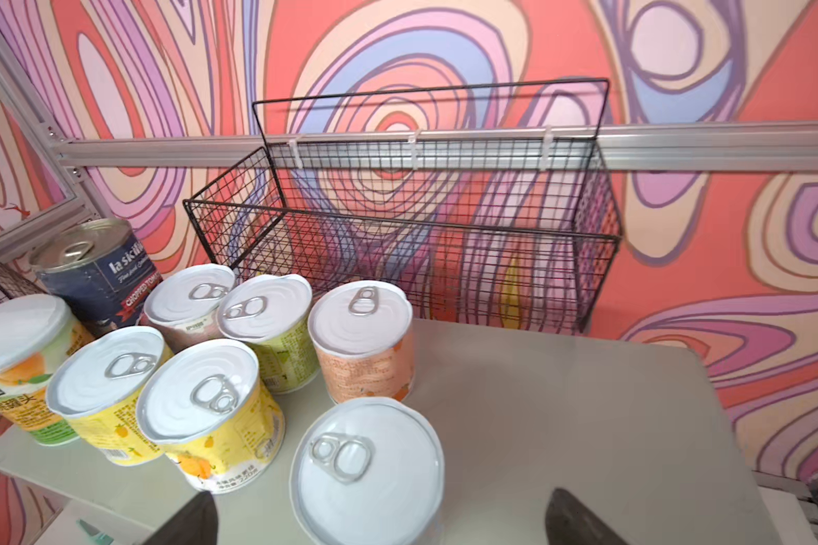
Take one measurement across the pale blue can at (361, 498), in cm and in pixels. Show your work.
Real size ≈ 7.0 cm
Edges: (291, 495), (441, 503)
Size in pixels = √((441 − 291)² + (503 − 495)²) = 150 px
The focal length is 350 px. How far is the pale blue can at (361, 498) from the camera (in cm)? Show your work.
Depth = focal length × real size ÷ size in pixels = 350 × 7.0 ÷ 150 = 16.3 cm
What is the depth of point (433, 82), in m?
0.383
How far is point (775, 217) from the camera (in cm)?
34.8
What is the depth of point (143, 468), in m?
0.255
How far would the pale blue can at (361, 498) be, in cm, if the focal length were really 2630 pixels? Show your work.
Depth = focal length × real size ÷ size in pixels = 2630 × 7.0 ÷ 150 = 122.7 cm
